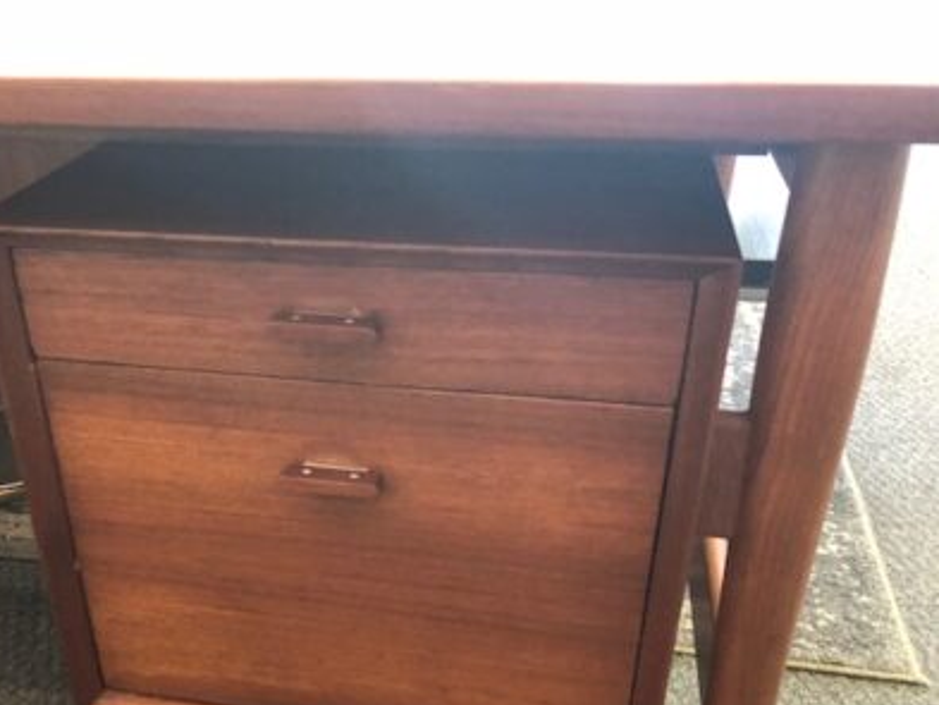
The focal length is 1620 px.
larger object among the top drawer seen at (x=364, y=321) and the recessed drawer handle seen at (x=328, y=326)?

The top drawer.

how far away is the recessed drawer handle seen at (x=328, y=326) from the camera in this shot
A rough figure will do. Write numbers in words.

Thirty-nine inches.

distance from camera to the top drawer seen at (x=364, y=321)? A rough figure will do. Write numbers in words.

Thirty-nine inches.

